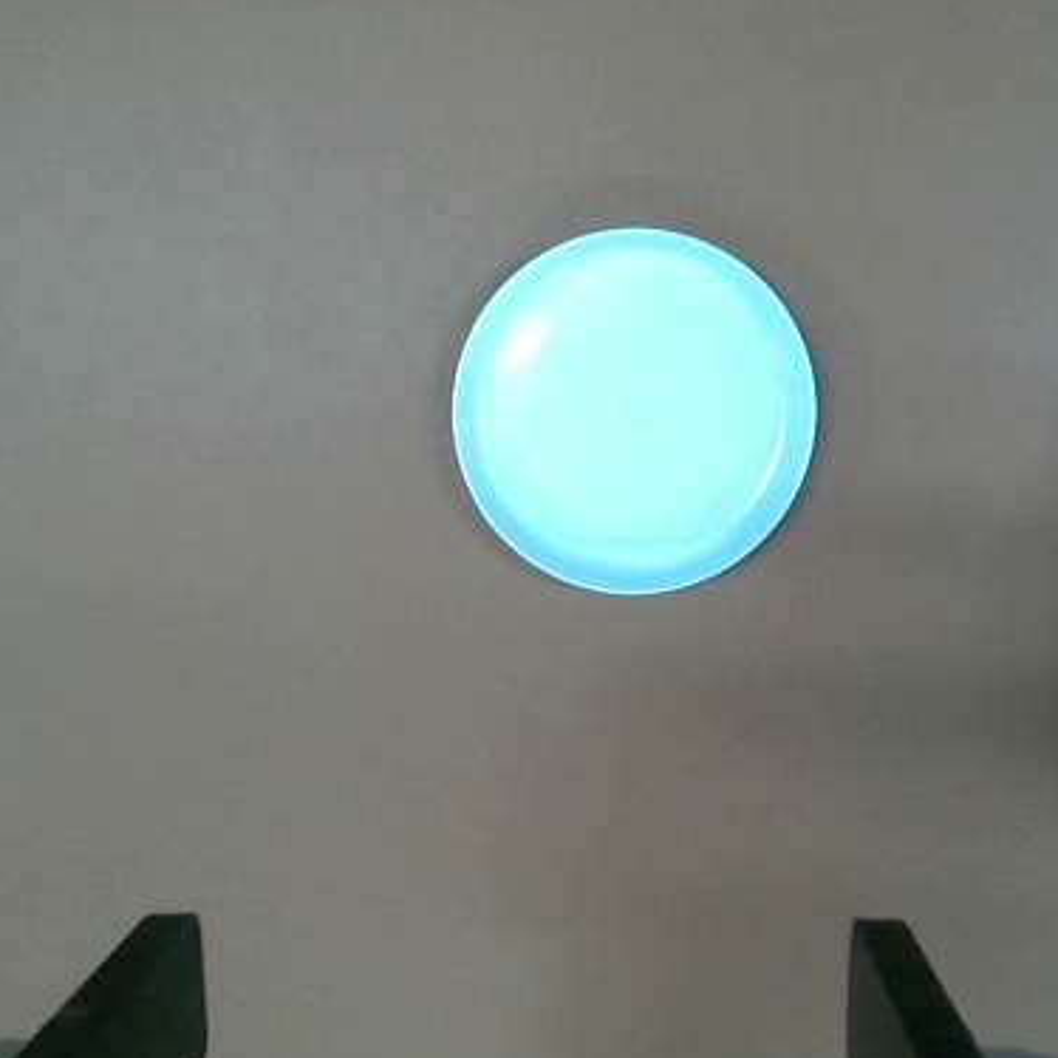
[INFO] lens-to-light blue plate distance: 574 mm.
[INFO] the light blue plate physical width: 187 mm.
